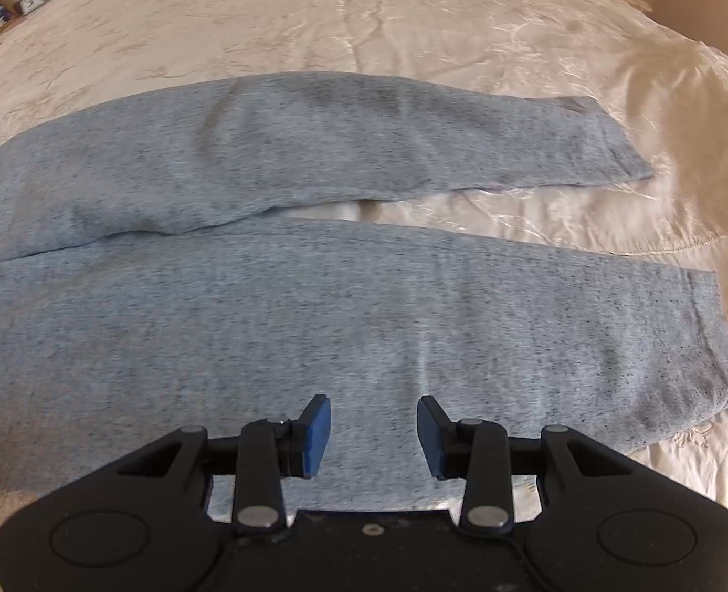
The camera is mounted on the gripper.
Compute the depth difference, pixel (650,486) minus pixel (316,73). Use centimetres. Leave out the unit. -30.4
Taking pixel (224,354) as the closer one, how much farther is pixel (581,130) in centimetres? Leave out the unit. 13.0
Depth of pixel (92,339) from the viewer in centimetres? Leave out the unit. 22.0
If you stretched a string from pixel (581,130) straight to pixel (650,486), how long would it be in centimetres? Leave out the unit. 41.5
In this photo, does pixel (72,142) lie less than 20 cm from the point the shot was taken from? No.
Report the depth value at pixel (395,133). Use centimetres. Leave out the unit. 32.1
